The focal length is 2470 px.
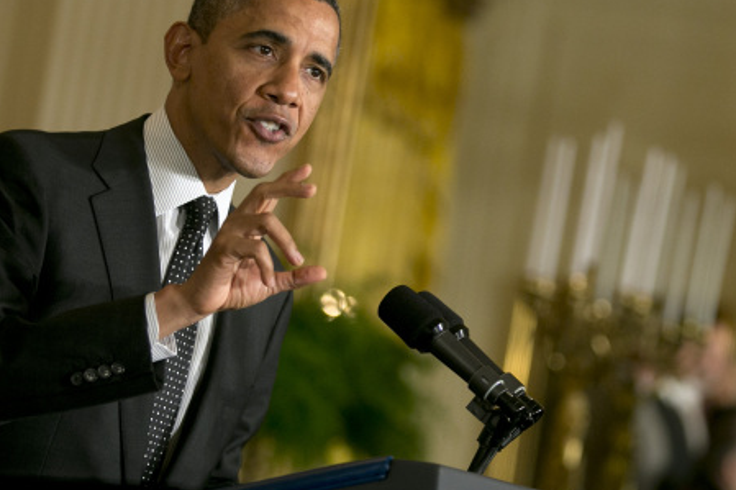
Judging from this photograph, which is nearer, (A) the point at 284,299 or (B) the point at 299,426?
(A) the point at 284,299

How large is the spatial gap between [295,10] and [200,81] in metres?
0.15

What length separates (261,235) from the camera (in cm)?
234

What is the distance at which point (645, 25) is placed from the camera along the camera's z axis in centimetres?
1359

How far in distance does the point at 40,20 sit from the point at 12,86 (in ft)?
0.61

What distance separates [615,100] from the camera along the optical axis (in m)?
13.6

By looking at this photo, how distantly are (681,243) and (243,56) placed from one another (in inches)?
381

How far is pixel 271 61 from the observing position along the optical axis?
3.07 metres

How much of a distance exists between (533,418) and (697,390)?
9748 millimetres

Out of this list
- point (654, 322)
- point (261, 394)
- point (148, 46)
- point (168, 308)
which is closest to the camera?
point (168, 308)

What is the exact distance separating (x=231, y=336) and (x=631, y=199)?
34.0 feet

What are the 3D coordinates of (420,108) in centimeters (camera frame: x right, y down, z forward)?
(26, -68, 1230)

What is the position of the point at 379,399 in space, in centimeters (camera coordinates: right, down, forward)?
(3, 43, 695)

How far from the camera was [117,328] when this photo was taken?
2446 millimetres

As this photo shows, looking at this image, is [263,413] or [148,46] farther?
[148,46]

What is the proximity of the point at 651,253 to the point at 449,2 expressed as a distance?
10.9ft

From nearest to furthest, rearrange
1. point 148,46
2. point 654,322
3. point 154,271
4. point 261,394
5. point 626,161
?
point 154,271, point 261,394, point 148,46, point 654,322, point 626,161

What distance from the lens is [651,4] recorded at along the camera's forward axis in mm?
13550

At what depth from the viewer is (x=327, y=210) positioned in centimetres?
876

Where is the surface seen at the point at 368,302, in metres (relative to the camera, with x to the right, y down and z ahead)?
(0.00, 0.19, 8.30)

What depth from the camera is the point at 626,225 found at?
12855 mm

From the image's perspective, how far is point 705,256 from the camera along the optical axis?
500 inches

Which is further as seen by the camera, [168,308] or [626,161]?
[626,161]
